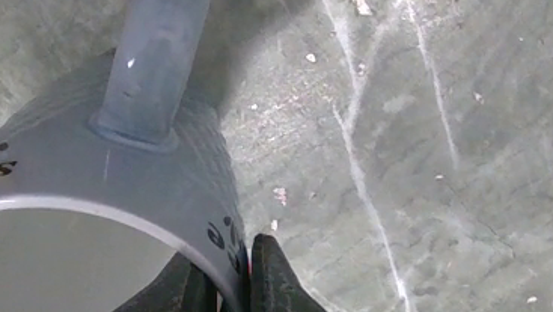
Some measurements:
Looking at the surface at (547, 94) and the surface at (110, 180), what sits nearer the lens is the surface at (110, 180).
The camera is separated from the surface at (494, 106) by 19.1 cm.
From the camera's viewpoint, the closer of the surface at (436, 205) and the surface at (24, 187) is the surface at (24, 187).
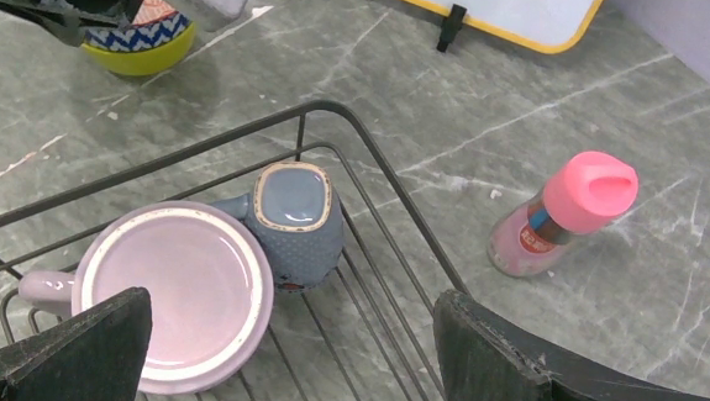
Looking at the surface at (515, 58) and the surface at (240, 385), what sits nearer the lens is the surface at (240, 385).
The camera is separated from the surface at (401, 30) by 50.7 cm.
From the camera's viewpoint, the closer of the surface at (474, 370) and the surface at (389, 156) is the surface at (474, 370).
